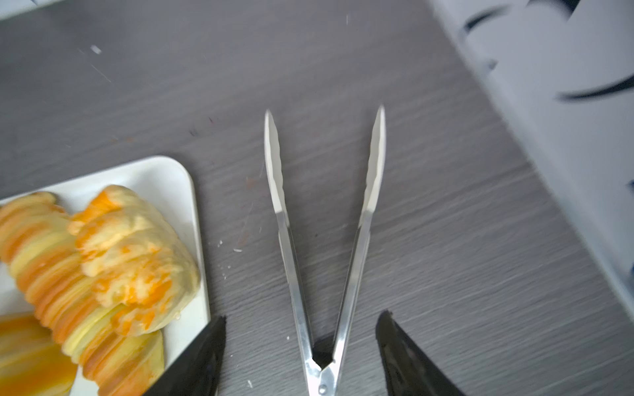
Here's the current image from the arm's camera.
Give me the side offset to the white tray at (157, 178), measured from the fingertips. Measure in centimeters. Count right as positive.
-14
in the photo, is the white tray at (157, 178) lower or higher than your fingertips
higher
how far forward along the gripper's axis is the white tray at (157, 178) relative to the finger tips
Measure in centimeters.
14
